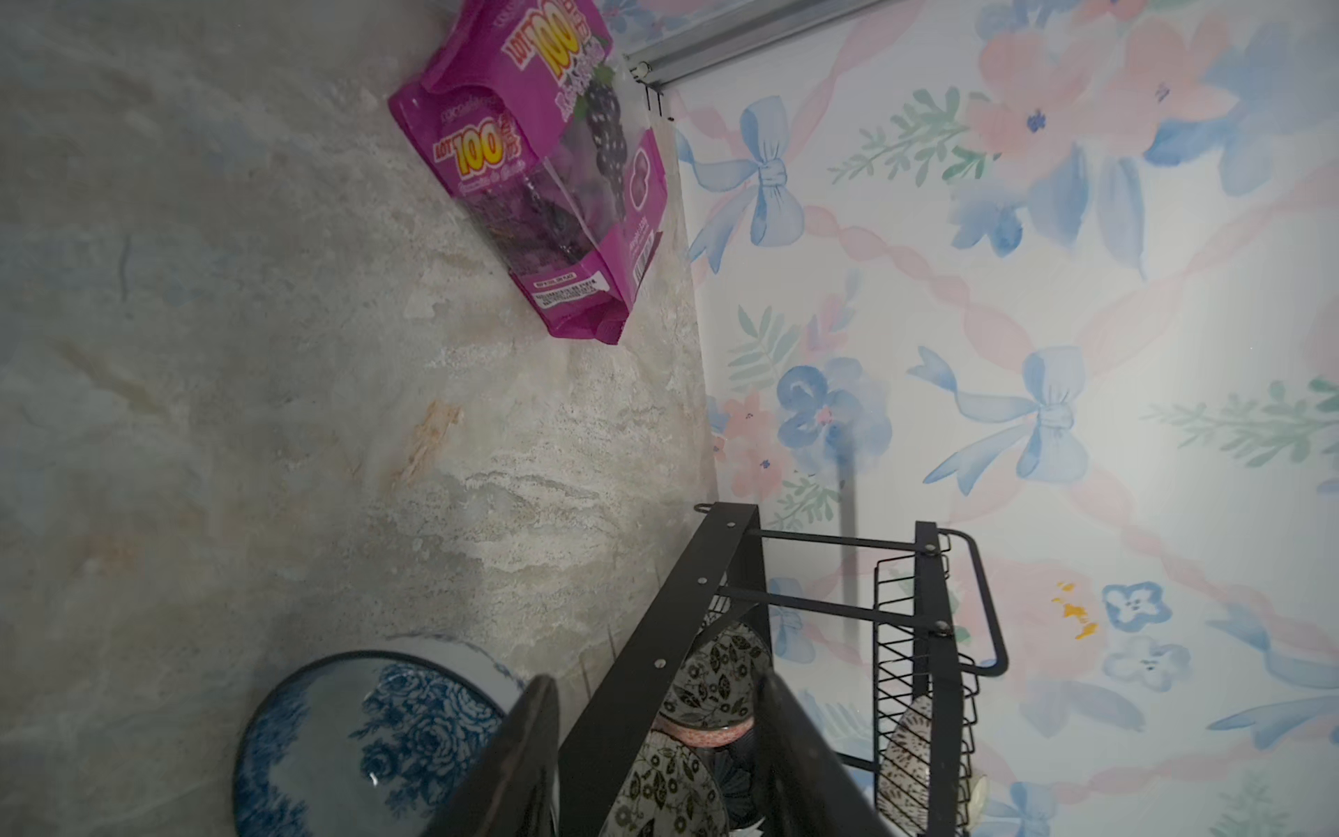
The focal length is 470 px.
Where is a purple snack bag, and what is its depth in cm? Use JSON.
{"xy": [523, 132], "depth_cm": 21.4}
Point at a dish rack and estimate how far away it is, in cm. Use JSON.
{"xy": [806, 794], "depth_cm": 6.5}
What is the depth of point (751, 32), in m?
0.465
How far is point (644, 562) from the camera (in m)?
0.429
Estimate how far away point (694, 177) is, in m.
0.556
